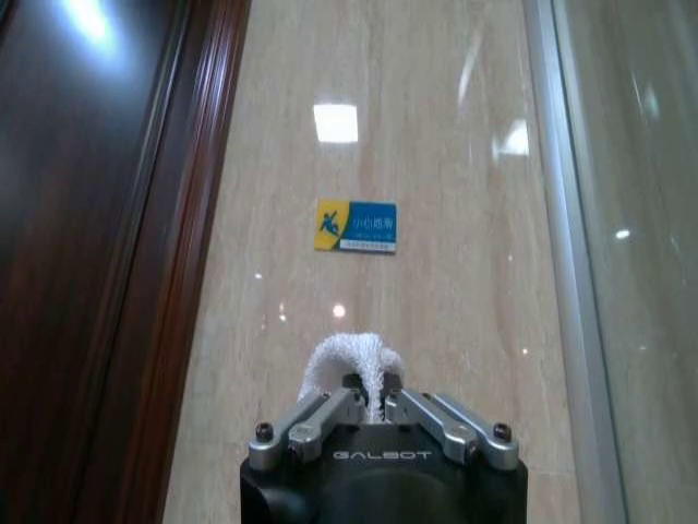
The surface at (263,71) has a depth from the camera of 60.3 centimeters.
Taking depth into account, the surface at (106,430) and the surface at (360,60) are 60.6 centimeters apart.
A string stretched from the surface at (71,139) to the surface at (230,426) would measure 57.4 centimeters.
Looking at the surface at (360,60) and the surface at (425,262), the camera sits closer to the surface at (425,262).
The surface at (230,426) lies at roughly 44.5 centimeters from the camera.
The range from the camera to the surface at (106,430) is 53.9 centimeters.
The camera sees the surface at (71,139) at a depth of 68.3 centimeters.
